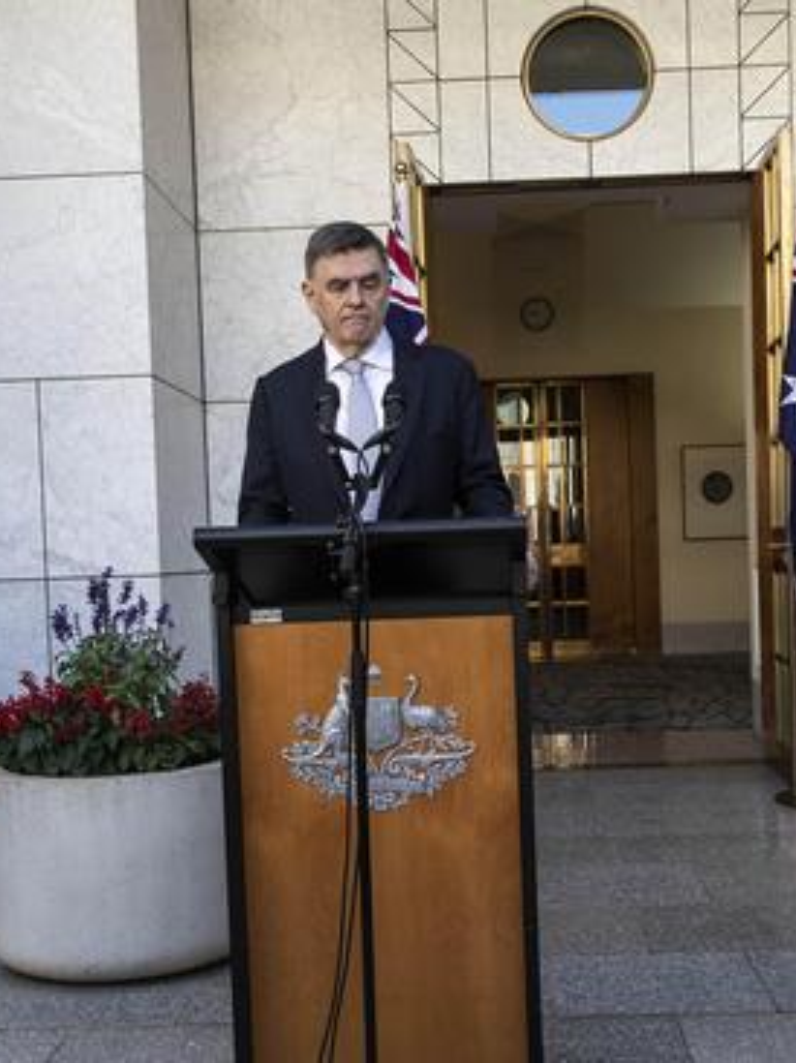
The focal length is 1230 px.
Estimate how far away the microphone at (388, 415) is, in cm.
218.6
